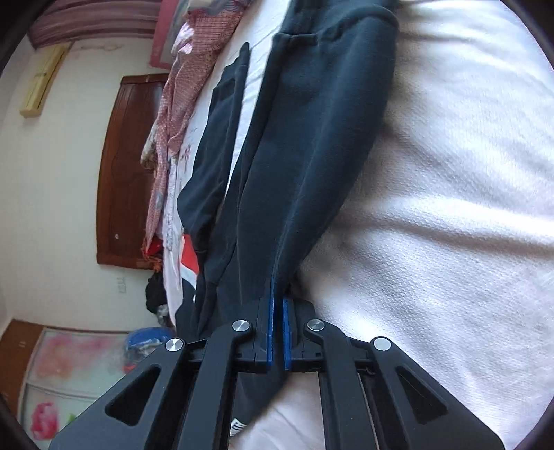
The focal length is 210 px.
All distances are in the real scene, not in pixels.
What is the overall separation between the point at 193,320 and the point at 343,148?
32.3 cm

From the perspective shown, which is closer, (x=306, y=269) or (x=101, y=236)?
(x=306, y=269)

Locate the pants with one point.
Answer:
[312, 145]

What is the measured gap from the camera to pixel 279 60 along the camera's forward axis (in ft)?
0.42

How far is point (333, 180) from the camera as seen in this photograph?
88mm

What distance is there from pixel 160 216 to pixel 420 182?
4.220 feet

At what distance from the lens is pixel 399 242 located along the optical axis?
8.0 cm

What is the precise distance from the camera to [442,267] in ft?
0.21

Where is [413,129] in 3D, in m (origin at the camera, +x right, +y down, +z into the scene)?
(0.061, -0.046, 0.074)

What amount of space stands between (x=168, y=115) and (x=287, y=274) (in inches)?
37.46

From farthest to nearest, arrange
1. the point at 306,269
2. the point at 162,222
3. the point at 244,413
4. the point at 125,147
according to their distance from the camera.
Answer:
the point at 125,147, the point at 162,222, the point at 244,413, the point at 306,269

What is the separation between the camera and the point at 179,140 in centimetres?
75.8

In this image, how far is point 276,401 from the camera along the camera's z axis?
0.501ft

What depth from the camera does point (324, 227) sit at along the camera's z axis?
10.0 centimetres

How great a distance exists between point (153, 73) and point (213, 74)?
171.4 centimetres

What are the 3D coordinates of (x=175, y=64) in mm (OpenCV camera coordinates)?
(-333, -548, 477)

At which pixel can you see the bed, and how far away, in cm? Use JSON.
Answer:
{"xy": [450, 208], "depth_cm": 6.2}

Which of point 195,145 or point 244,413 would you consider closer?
point 244,413

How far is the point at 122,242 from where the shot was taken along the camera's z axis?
1511mm
